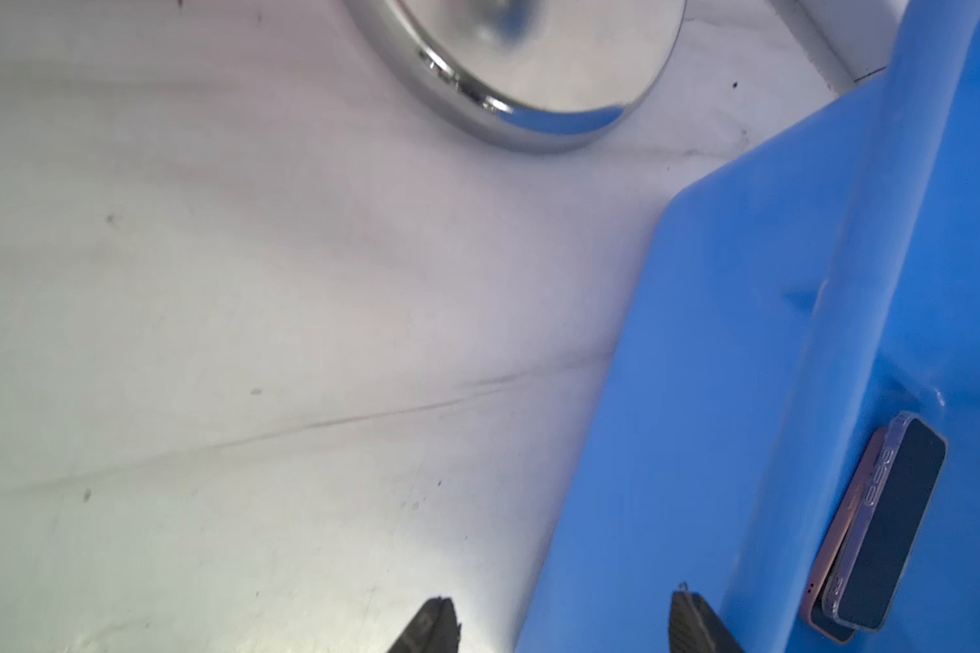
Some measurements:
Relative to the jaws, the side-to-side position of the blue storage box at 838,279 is 67 mm right.
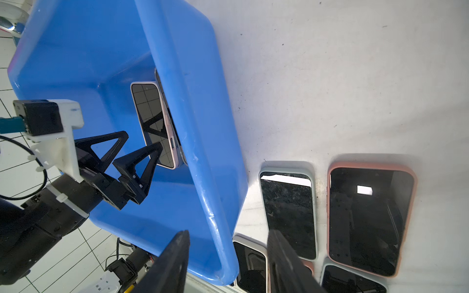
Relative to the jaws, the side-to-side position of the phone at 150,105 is 149 mm left.
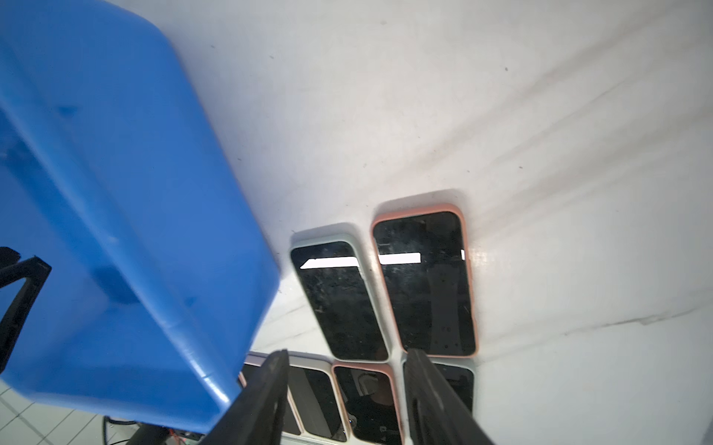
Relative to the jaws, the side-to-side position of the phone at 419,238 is 56 mm right.
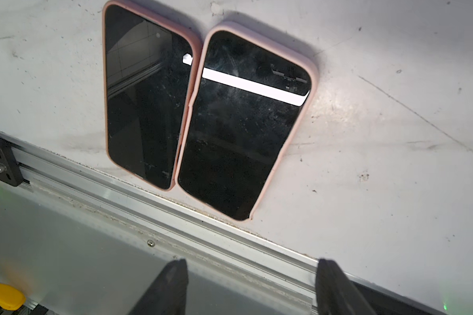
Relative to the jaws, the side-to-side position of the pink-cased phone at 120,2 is 89 mm left.
